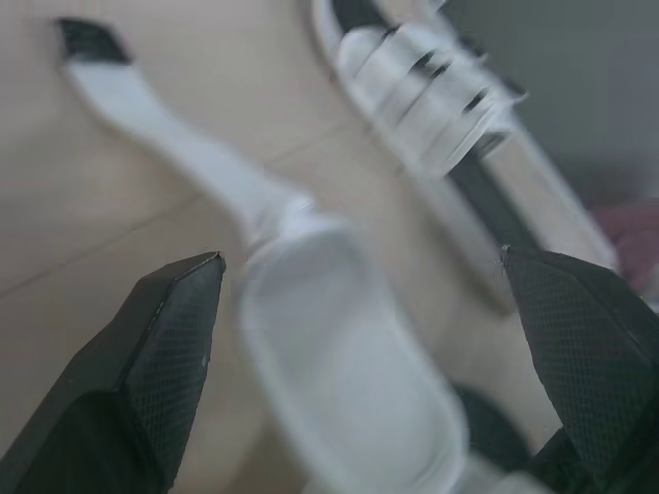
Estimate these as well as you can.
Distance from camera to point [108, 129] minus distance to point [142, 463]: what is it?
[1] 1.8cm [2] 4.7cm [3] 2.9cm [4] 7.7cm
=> 4
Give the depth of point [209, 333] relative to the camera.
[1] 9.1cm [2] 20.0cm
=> 1
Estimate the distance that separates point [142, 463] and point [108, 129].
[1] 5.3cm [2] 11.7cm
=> 2
